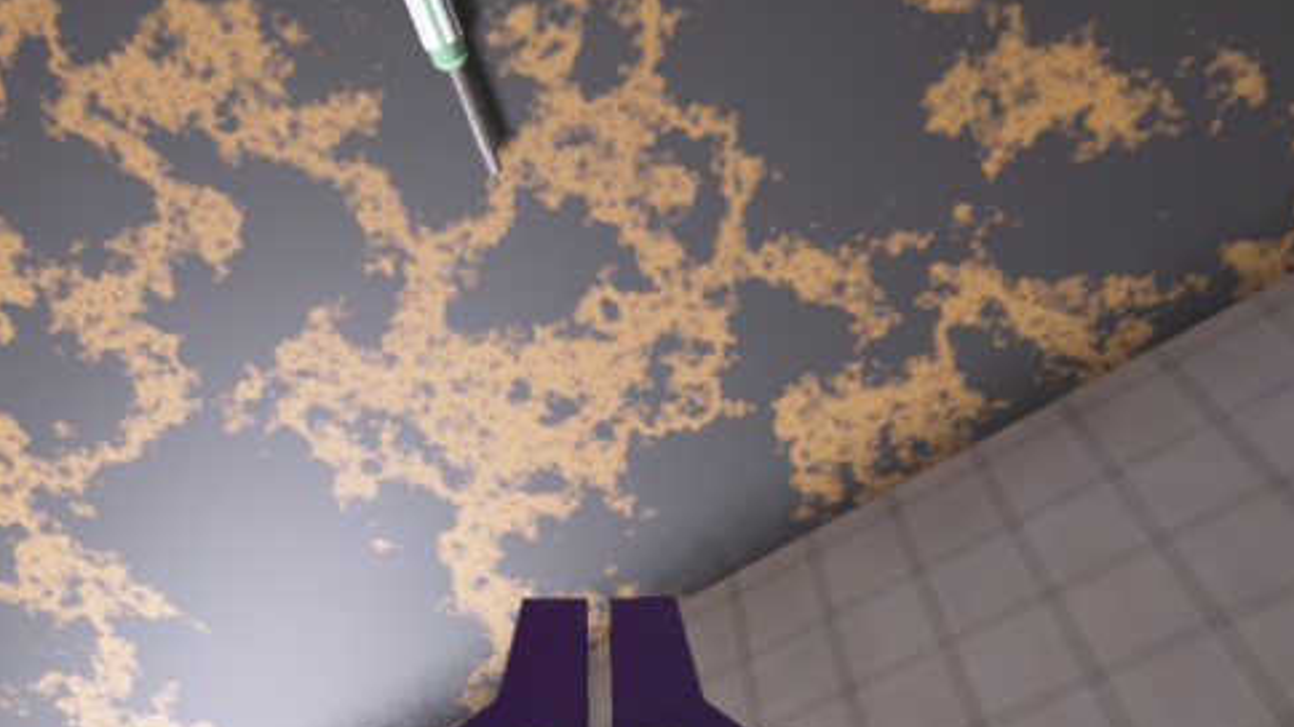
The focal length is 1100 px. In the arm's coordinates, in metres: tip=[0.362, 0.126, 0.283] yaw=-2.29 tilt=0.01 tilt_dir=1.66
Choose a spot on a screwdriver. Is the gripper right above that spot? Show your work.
Screwdriver: pixel (429, 4)
Spot straight below the gripper: (600, 54)
Offset right in the picture ≈ -0.064 m
Offset up in the picture ≈ 0.024 m
Picture right, in the arm's axes = (cos(yaw), sin(yaw)) = (cos(-2.29), sin(-2.29)) = (-0.659, -0.752)
Picture up, in the arm's axes = (-sin(yaw), cos(yaw)) = (0.752, -0.659)
Move = offset right × picture right + offset up × picture up = -0.064 × (-0.659, -0.752) + 0.024 × (0.752, -0.659) = (0.060, 0.032) m
New position = tip + move = (0.362, 0.126) + (0.060, 0.032) = (0.422, 0.158) m
Distance to move = √(0.060² + 0.032²) = 0.068 m
Lined up (within 0.02 m)? 0.068 ≥ 0.02, so no
